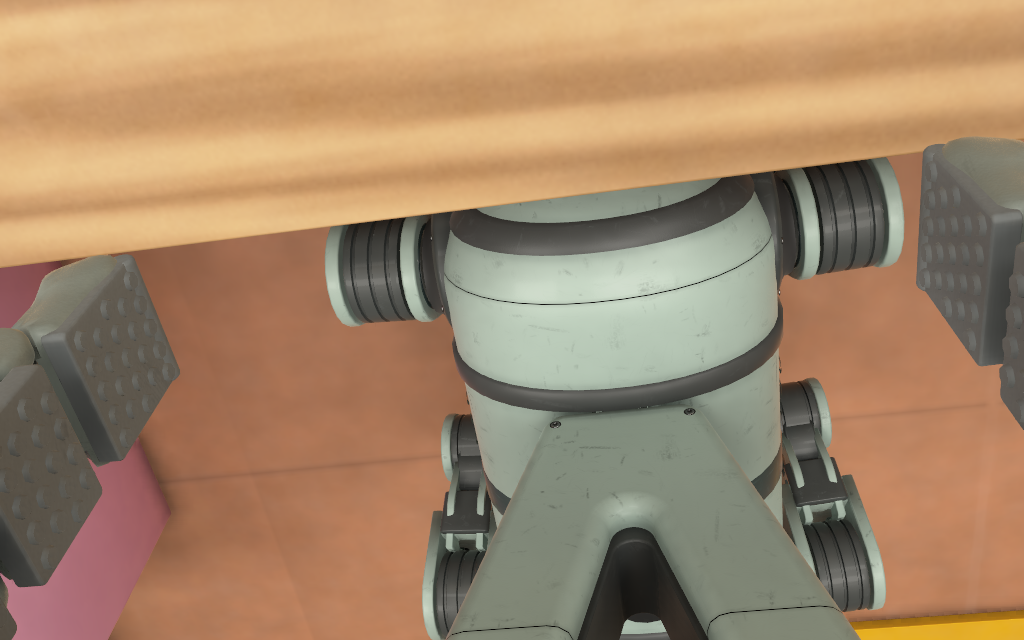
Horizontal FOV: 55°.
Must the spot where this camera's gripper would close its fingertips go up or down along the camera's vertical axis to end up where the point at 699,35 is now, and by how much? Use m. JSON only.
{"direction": "up", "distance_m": 0.123}

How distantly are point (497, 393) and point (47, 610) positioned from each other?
0.895 meters

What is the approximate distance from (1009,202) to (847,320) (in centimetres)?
137.5

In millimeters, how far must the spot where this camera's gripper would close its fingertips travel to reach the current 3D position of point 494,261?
552

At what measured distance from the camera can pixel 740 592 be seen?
1.827 ft

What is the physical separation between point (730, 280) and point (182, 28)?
399mm

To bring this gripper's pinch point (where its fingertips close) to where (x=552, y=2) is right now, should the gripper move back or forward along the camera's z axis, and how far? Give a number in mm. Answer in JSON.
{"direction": "forward", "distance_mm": 300}

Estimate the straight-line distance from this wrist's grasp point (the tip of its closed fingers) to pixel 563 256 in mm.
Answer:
531

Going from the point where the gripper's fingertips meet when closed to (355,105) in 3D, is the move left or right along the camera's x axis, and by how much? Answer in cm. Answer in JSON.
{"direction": "left", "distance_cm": 7.8}

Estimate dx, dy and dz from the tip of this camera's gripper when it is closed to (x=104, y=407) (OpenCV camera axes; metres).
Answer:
(-0.059, 0.021, -0.011)

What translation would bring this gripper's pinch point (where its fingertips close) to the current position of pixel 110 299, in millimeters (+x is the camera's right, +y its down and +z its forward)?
(-60, 5, -7)

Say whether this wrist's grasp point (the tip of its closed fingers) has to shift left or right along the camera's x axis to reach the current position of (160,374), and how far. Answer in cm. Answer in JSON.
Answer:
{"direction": "left", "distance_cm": 5.6}

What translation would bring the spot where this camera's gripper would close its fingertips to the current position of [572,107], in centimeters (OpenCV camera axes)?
(2.8, -9.5, 32.5)

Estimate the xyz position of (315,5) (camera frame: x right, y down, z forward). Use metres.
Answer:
(-0.091, -0.146, 0.456)

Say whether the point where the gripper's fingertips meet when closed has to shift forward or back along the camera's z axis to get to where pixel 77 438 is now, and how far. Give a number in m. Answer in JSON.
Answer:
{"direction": "back", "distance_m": 0.018}

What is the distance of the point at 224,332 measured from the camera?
4.882 ft

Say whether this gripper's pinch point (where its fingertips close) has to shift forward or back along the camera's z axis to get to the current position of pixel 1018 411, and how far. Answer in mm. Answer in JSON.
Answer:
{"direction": "back", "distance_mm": 35}

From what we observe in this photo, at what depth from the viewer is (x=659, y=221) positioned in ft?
2.194

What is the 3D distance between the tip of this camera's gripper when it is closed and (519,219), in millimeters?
545

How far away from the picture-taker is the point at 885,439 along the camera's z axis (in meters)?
1.531
